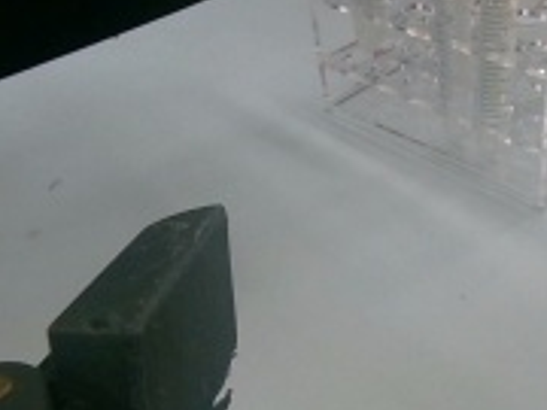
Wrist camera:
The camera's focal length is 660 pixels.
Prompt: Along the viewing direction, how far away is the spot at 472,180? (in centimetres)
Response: 32.3

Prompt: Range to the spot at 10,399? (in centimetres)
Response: 7.0

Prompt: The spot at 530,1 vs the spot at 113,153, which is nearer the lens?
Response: spot at 530,1

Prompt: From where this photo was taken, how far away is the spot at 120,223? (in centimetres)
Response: 34.9

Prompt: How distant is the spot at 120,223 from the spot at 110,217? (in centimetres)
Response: 0.9

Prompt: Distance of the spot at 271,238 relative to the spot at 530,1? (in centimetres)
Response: 16.9

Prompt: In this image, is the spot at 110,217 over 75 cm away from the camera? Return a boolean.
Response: False

